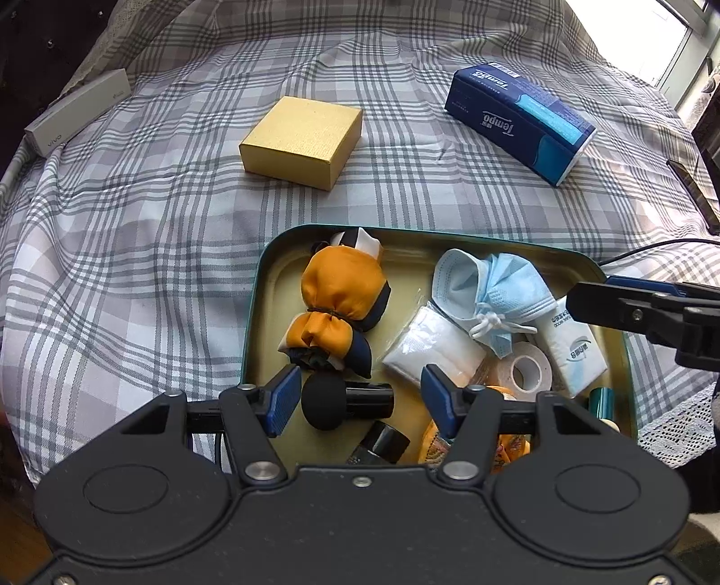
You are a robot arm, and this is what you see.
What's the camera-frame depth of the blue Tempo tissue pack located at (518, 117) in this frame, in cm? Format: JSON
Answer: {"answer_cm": 28.5}
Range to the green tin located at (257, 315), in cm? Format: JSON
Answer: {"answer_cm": 21.8}
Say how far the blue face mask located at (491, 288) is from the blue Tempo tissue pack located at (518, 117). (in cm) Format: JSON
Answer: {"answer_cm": 20.6}
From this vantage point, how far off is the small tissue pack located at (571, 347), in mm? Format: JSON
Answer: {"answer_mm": 226}
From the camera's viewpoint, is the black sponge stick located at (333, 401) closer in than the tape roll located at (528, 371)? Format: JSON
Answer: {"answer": true}
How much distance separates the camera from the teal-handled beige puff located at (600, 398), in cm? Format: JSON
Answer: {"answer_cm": 21.8}
